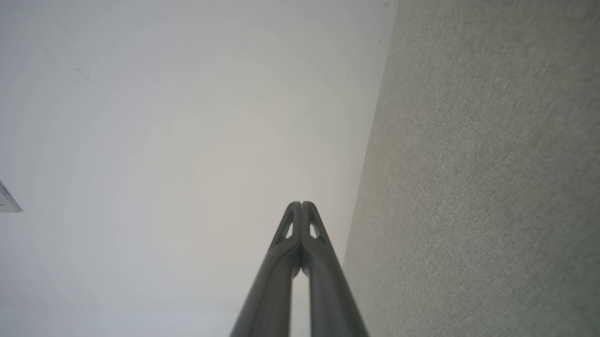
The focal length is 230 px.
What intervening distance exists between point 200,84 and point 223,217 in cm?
34.6

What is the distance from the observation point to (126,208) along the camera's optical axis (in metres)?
0.61

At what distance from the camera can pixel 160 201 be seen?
0.62 m

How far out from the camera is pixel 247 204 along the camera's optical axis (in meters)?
0.63

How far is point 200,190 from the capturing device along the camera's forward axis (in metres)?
0.61

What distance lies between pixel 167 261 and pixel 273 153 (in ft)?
1.58

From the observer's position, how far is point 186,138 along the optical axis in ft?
1.82

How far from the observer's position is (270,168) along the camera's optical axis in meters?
0.61

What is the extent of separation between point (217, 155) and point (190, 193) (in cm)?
13.8

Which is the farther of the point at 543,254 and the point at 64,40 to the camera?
the point at 64,40

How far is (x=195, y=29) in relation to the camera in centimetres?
47.0

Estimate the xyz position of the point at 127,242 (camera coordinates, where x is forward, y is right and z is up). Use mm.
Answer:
(658, -501, -167)

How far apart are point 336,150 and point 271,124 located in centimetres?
18.7

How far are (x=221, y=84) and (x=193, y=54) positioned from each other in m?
0.08

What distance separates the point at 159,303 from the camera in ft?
2.55

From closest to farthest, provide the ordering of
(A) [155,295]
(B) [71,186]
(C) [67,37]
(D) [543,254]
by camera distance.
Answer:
(D) [543,254], (C) [67,37], (B) [71,186], (A) [155,295]

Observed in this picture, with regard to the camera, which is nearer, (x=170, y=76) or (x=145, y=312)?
(x=170, y=76)

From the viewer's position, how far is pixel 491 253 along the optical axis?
143 millimetres

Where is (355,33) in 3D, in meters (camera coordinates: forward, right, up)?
(0.503, 0.122, 0.334)

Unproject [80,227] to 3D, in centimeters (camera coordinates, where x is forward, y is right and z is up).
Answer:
(61.5, -60.4, -11.8)

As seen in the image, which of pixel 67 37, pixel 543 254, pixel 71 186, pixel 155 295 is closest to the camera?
pixel 543 254

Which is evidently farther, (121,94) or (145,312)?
(145,312)

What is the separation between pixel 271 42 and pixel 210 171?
1.097ft
